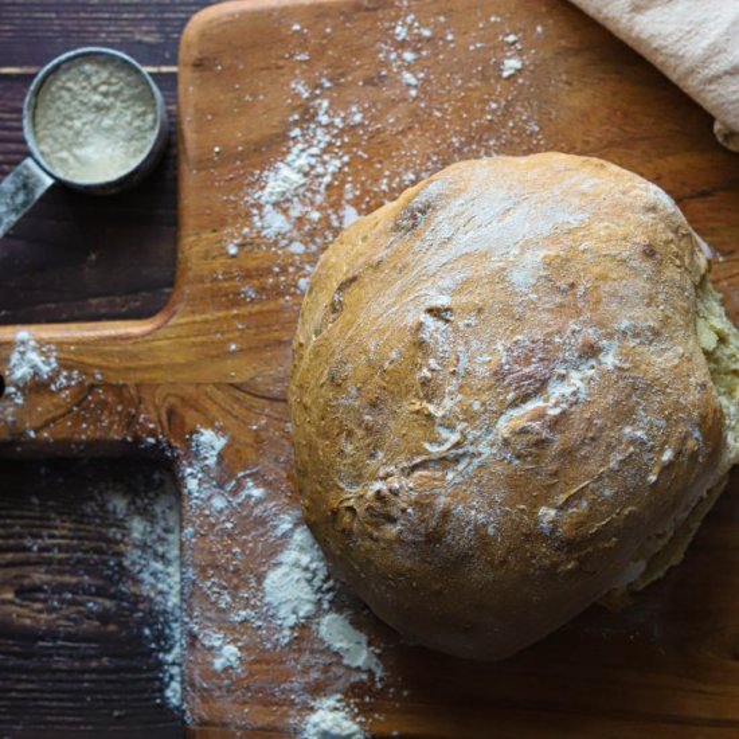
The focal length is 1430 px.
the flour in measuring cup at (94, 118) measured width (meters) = 0.058
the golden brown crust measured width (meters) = 0.200
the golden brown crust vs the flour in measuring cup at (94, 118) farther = flour in measuring cup
